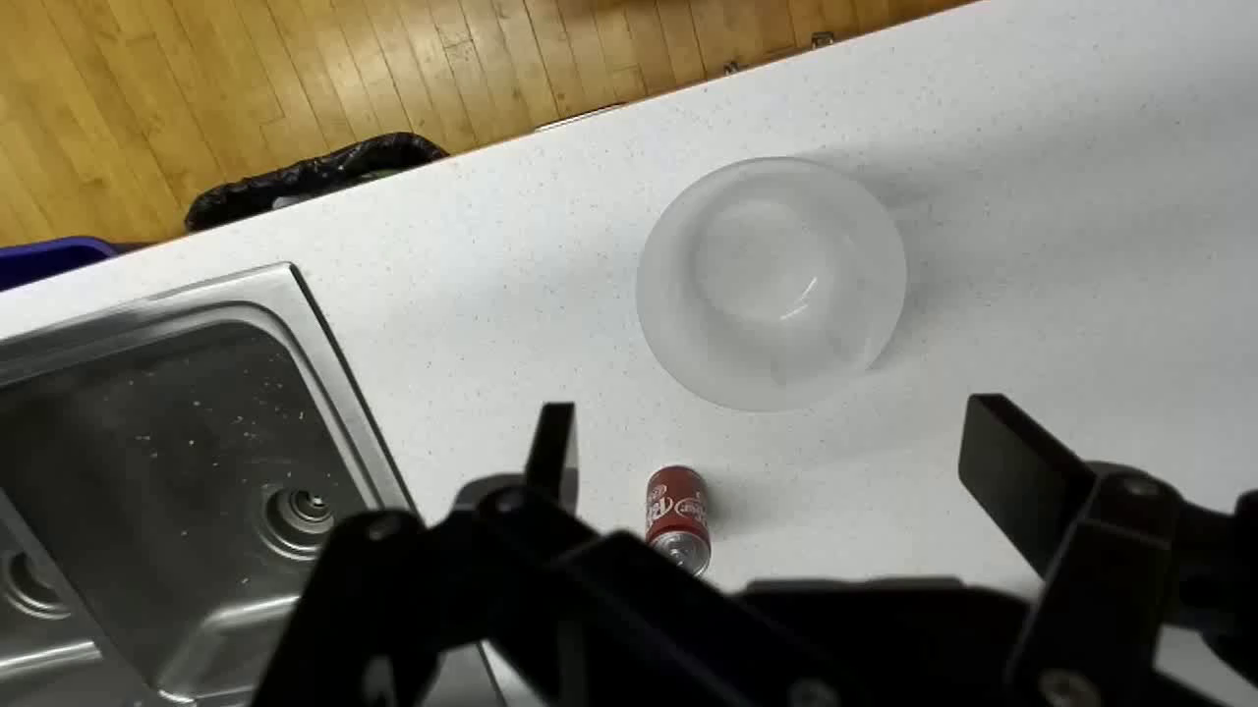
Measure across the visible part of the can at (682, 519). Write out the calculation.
True size ≈ 5.3 cm
Edges: (646, 519), (707, 519)
Size in pixels = 707 − 646 = 61 px
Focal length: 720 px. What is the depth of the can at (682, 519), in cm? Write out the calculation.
Depth = focal length × true size ÷ size in pixels = 720 × 5.3 ÷ 61 = 62.6 cm
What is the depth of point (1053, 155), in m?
0.573
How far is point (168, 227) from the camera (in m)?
1.494
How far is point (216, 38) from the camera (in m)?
1.352
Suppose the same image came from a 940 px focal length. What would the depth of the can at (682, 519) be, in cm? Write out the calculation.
Depth = focal length × true size ÷ size in pixels = 940 × 5.3 ÷ 61 = 81.7 cm
